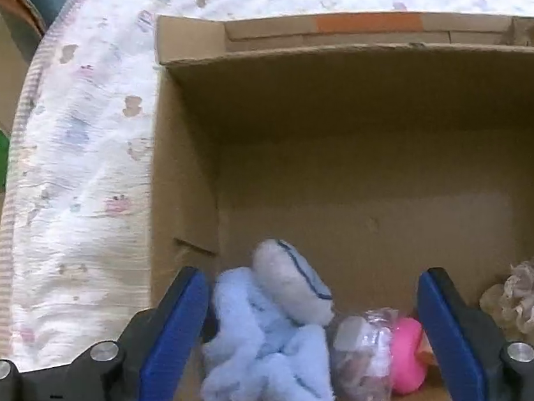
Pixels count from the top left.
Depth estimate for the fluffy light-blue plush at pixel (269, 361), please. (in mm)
Maybe 180 mm.

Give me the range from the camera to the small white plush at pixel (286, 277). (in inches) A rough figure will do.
8 in or so.

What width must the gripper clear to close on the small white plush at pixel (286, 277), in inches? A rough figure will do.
About 1 in, judging by the image.

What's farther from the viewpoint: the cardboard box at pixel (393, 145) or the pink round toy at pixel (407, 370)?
The cardboard box.

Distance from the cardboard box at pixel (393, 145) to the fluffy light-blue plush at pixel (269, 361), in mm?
My estimate is 165 mm.

